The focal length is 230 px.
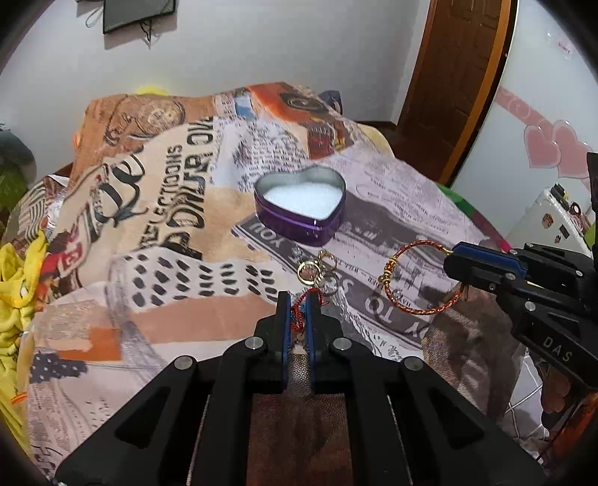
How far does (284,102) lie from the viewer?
23.38 inches

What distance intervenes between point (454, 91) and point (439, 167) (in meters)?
0.692

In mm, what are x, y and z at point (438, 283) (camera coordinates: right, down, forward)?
(131, 40, 185)

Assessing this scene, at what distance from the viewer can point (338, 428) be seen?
9.3 cm

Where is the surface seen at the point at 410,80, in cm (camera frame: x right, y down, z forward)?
(99.8, -145.6, 152.1)

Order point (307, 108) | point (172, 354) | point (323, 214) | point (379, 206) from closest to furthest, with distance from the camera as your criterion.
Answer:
point (172, 354)
point (323, 214)
point (379, 206)
point (307, 108)

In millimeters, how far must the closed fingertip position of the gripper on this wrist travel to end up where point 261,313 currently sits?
34

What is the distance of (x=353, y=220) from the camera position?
0.815ft

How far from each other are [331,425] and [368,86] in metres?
2.083

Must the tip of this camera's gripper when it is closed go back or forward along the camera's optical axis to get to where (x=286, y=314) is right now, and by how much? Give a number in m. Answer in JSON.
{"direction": "back", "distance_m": 0.025}

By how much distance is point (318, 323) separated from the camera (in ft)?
0.323

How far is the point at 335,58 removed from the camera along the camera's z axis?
123.4 centimetres

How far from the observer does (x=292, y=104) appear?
1.956ft

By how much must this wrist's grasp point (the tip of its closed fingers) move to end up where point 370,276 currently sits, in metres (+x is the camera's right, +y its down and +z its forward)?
(0.063, -0.003, 0.065)

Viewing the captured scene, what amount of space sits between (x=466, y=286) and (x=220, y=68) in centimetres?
145.8

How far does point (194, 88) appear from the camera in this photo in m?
1.009

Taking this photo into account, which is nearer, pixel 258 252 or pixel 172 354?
pixel 172 354

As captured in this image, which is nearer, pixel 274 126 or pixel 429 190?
pixel 429 190

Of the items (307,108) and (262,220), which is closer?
(262,220)

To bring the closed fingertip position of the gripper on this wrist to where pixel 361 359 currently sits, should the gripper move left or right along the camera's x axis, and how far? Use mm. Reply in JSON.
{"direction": "right", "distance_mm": 22}

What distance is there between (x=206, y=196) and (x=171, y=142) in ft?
0.439

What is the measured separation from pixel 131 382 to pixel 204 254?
12.5 centimetres

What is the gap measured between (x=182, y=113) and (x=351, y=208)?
47.2cm

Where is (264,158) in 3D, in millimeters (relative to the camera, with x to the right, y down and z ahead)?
(-49, -115, 304)

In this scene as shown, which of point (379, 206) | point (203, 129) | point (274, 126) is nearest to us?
point (379, 206)

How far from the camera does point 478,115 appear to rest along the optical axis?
730 millimetres

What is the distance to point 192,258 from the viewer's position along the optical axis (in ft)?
0.578
